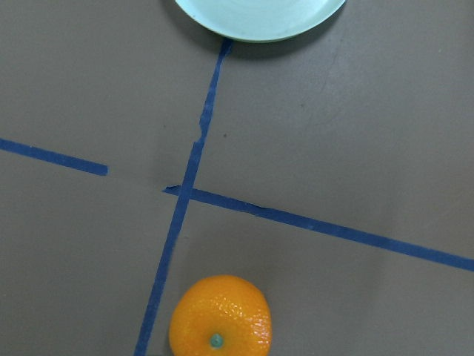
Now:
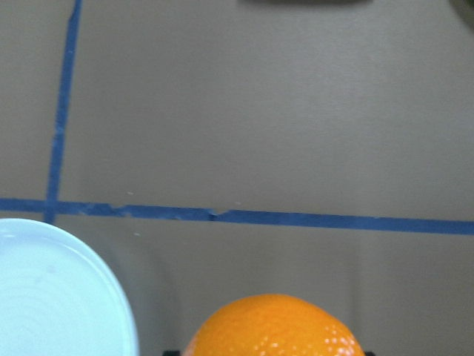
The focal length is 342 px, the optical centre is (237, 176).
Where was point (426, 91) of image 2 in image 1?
[106, 53]
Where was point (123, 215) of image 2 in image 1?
out of view
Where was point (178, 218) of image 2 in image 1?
out of view
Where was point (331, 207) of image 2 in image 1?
[1, 132]
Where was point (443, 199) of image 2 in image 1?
[88, 142]
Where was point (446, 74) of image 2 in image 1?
[128, 41]
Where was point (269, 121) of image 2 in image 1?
out of view
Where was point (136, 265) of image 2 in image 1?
out of view
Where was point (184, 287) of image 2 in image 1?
out of view
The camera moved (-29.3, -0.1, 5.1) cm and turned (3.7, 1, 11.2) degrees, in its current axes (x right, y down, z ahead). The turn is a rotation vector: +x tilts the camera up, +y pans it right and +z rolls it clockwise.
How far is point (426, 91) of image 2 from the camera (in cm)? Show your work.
Same point in image 1: (106, 53)
Lens distortion: small
Corrected for the turn = (106, 53) rotated by (-3.7, -1, -11.2) degrees = (83, 104)
Parallax in x = 83 - 426 = -343 px
Pixels from centre = 83 - 237 = -154 px
Depth = (focal length × move right - pixels from centre × move ahead) / parallax = (342 × (-29.3) - (-154) × 5.1) / (-343) = (-10020.6 - (-785.4)) / (-343) = -9235.2 / (-343) = 26.9 cm
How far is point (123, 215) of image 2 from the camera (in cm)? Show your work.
Same point in image 1: out of view, so can't triangulate
Depth ≈ 26.7 cm
